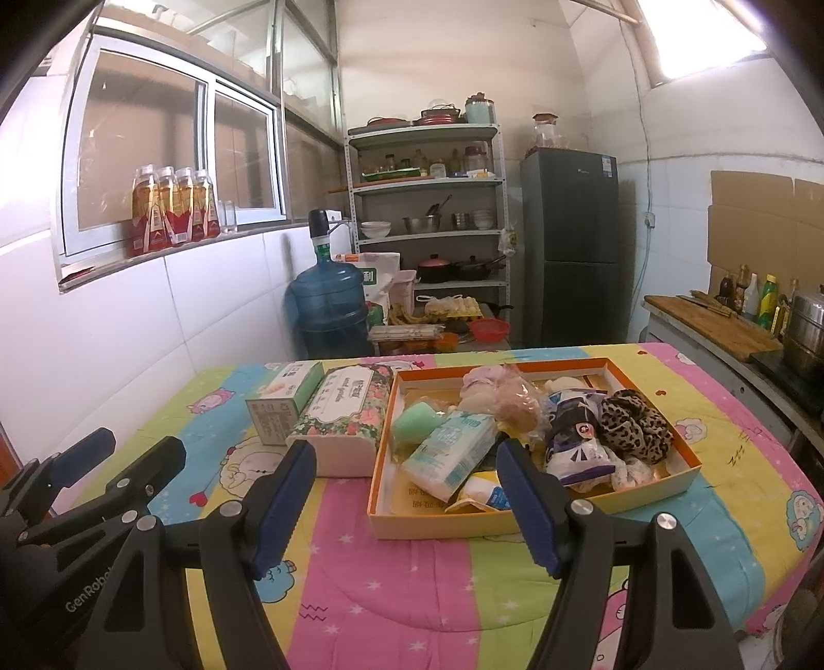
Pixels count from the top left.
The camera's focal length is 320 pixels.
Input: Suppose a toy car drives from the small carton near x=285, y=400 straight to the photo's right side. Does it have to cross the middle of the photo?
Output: Yes
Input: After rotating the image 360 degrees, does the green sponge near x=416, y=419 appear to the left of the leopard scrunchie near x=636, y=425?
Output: Yes
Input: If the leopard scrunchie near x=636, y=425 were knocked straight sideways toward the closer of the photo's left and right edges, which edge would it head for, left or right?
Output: Right
